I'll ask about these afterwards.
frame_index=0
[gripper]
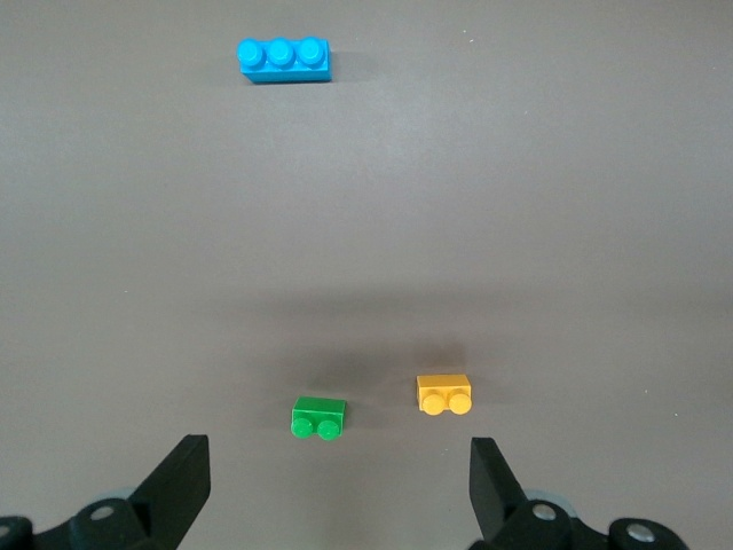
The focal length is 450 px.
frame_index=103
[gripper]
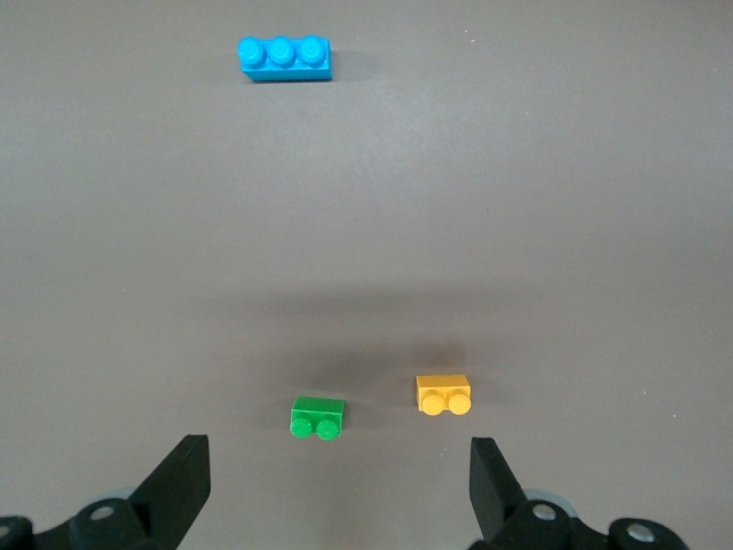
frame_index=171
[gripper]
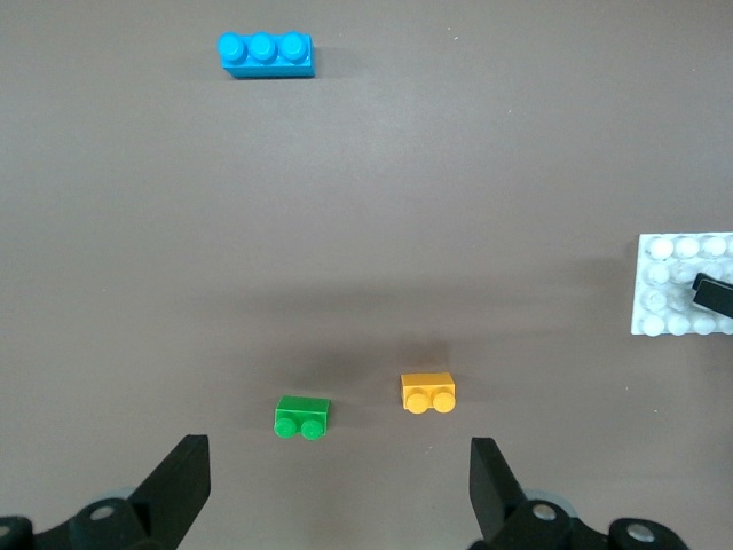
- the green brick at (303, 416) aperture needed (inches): 2.5
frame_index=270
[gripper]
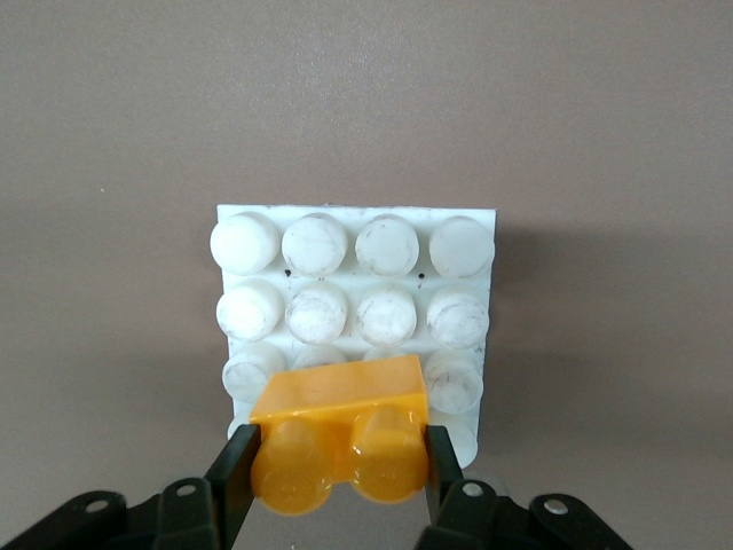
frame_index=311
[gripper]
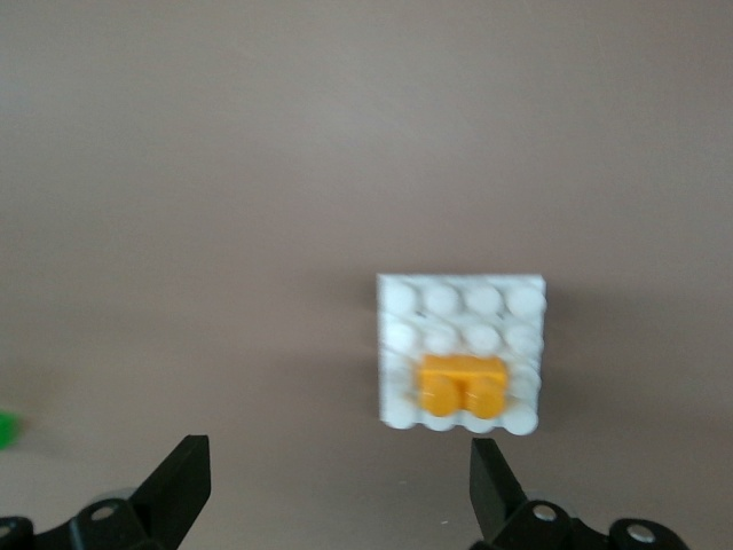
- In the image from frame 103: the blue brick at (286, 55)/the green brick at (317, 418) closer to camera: blue brick
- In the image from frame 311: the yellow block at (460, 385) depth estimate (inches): 12.7
